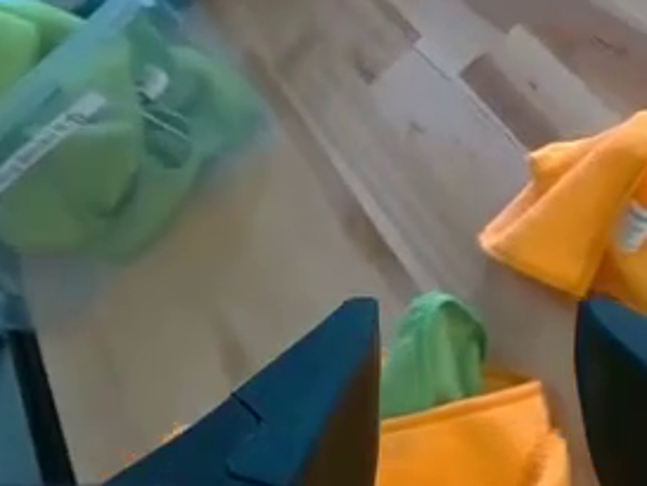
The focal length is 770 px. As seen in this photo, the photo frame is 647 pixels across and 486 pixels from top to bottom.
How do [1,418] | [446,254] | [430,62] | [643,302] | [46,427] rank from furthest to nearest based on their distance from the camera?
[1,418], [46,427], [430,62], [446,254], [643,302]

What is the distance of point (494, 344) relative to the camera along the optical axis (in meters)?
0.36

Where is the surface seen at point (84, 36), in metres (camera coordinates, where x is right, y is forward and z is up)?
(-0.109, 0.365, 0.096)

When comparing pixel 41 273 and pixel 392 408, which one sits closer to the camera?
pixel 392 408

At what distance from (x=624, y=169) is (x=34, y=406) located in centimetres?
38.8

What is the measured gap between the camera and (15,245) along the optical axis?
1.491 ft

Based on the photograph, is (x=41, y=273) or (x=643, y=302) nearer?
(x=643, y=302)

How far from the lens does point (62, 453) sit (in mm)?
483

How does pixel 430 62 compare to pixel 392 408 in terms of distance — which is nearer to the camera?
pixel 392 408

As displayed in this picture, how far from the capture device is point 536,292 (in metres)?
0.36

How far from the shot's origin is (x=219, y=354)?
447 mm

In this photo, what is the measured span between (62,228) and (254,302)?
0.389 ft

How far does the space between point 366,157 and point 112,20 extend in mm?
155

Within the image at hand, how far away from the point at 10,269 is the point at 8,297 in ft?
0.09

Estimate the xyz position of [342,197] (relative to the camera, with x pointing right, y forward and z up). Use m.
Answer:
(0.012, 0.441, 0.026)

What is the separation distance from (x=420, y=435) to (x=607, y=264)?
0.11 meters

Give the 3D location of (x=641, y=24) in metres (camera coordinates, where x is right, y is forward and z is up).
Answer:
(0.165, 0.377, 0.113)

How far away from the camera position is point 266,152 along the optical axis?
19.17 inches

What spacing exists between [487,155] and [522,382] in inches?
4.86

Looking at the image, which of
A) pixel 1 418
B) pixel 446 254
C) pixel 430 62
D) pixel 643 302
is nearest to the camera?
pixel 643 302

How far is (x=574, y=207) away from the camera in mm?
324

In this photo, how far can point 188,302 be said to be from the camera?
474mm

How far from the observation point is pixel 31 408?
0.51 m
